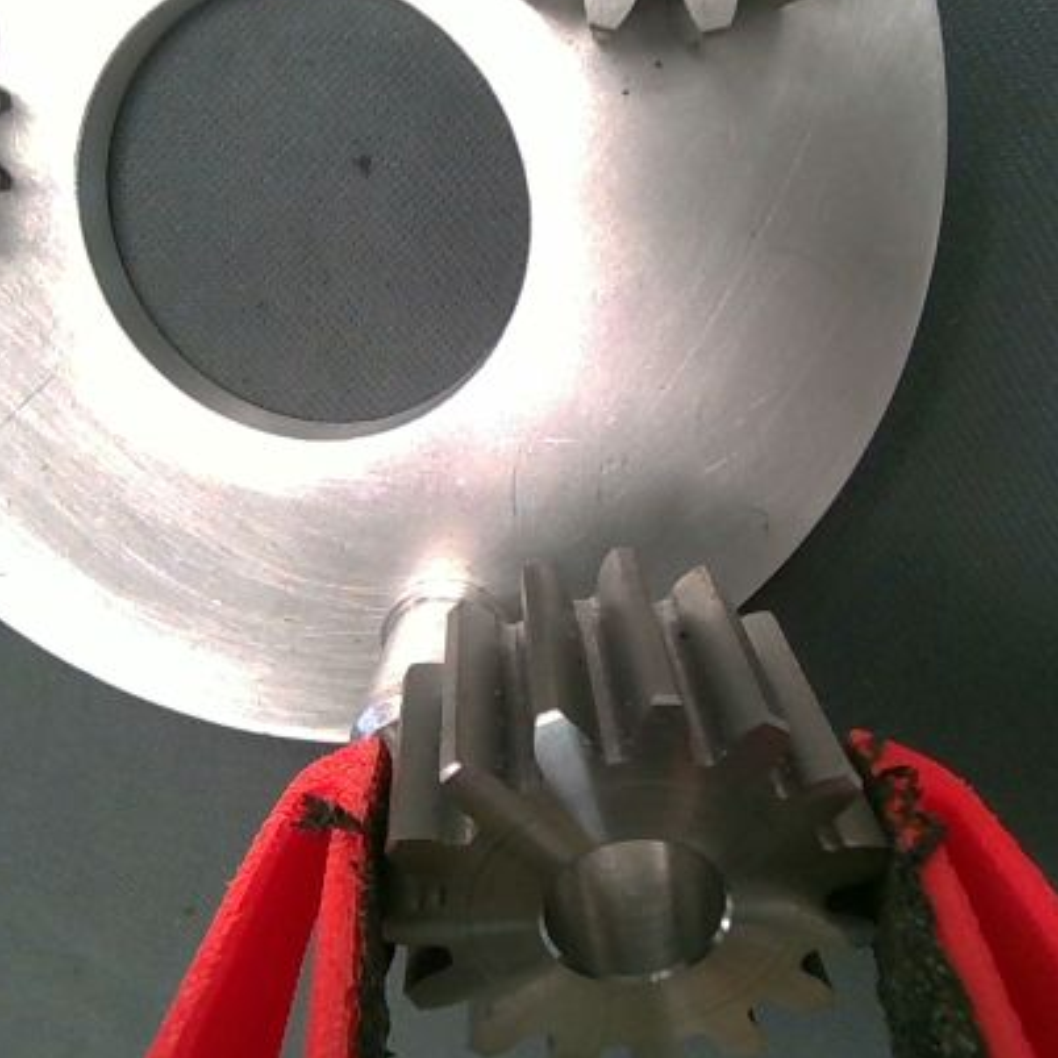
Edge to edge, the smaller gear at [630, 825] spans 39 mm.
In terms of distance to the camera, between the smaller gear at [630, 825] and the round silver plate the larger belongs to the round silver plate.
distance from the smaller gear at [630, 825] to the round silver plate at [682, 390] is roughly 59 mm
